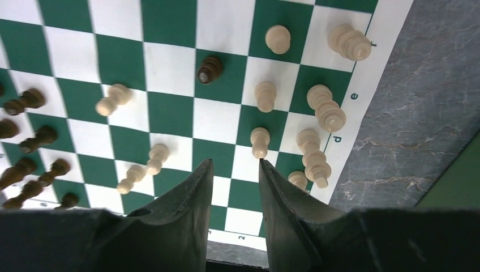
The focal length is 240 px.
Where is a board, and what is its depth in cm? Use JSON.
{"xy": [82, 45], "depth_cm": 17.7}
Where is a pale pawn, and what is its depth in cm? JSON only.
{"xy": [120, 94], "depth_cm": 18.4}
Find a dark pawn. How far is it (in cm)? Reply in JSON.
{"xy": [45, 134], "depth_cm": 21.1}
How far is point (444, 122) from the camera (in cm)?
18.3
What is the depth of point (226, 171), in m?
0.223
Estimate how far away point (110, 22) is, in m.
0.167
